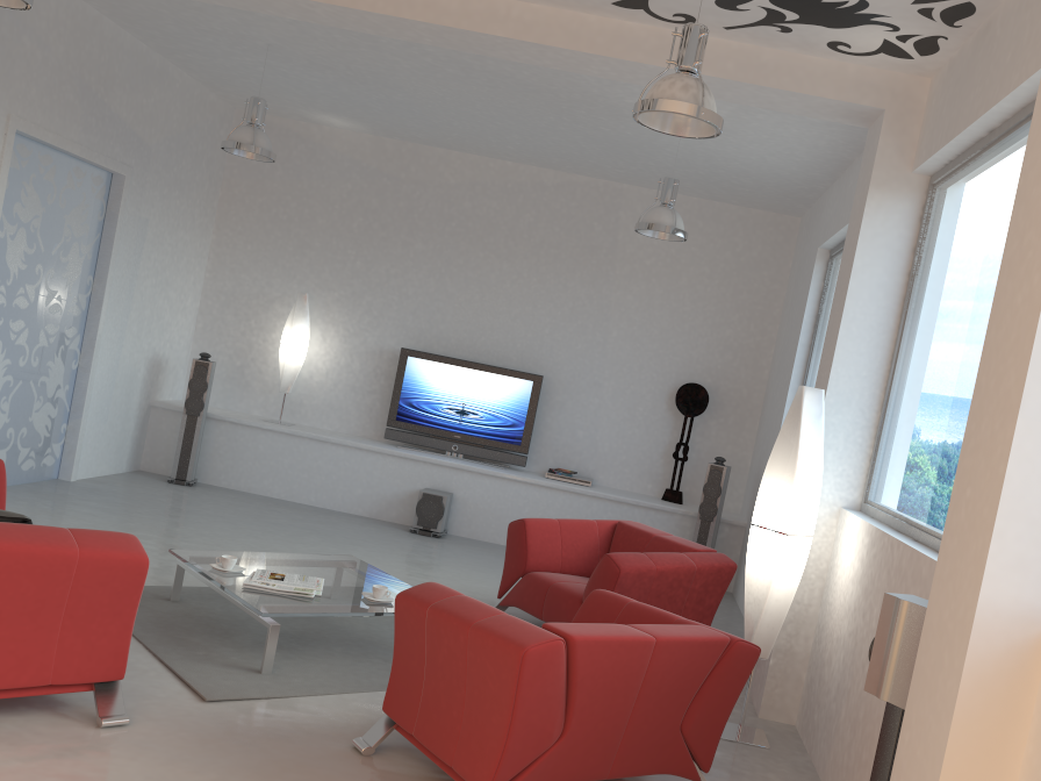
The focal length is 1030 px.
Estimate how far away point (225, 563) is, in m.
5.19
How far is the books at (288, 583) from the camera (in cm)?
515.0
